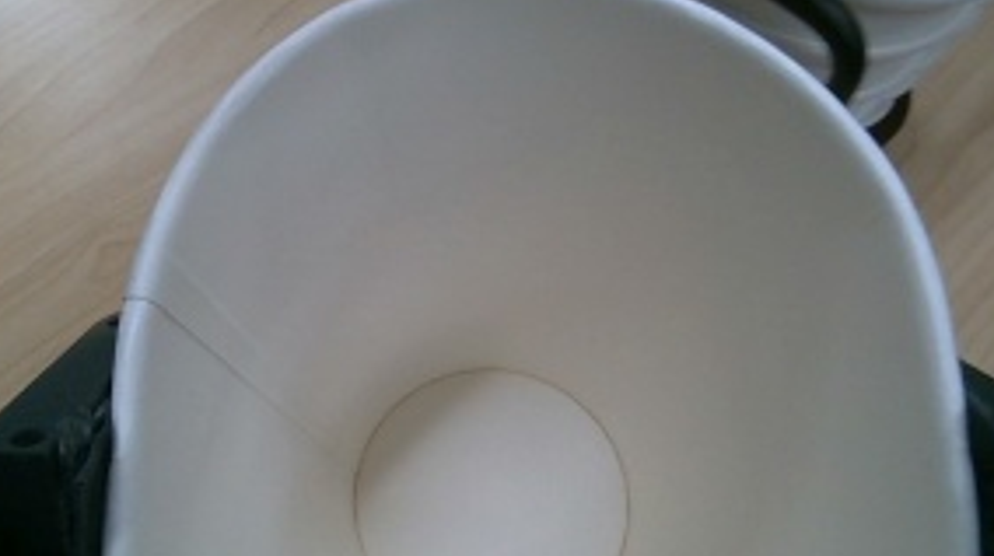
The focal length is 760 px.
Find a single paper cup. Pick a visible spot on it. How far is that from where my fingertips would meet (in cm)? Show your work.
Where the fingertips would meet: pixel (477, 346), depth ≈ 11.2 cm
Single paper cup: pixel (509, 421), depth ≈ 15.0 cm
Forward = object depth − fingertip depth = 15.0 − 11.2 = 3.8 cm
Right of the fingertips ≈ 1.0 cm
Down from the fingertips ≈ 1.5 cm
Straight-line distance = √(forward² + right² + down²) = √(3.8² + 1.0² + 1.5²) = 4.2 cm
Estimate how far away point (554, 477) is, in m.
0.143
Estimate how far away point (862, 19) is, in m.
0.140
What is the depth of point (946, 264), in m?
0.281
